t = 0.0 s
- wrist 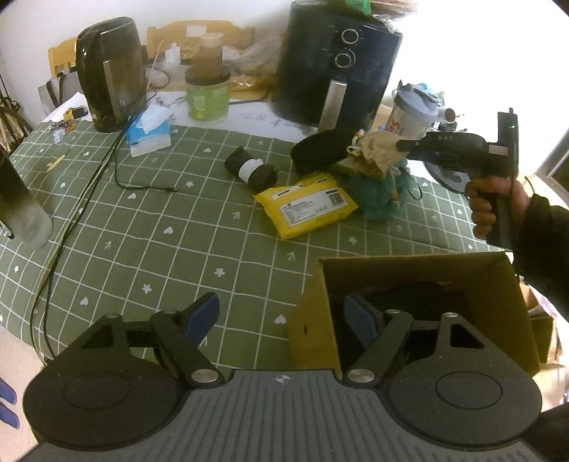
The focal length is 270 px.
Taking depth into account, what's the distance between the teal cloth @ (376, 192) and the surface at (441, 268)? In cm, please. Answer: around 18.2cm
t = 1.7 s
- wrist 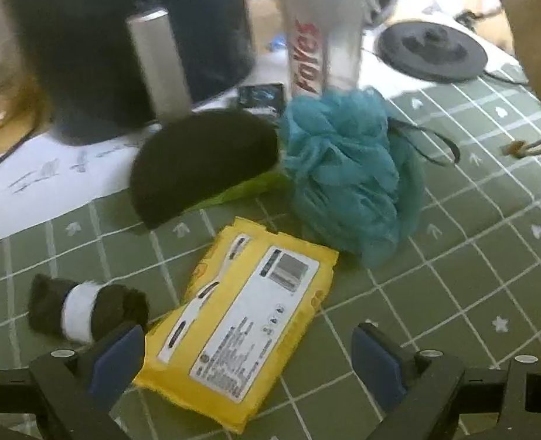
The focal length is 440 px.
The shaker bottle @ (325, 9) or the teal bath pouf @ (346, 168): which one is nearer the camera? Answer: the teal bath pouf
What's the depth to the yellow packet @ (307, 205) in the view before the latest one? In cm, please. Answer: around 38.4cm
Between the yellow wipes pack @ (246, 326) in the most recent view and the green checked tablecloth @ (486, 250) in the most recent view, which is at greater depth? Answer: the green checked tablecloth
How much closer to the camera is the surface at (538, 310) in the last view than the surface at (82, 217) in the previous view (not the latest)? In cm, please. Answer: 6.7cm
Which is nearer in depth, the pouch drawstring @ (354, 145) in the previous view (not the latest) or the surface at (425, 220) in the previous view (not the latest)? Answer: the pouch drawstring @ (354, 145) in the previous view (not the latest)
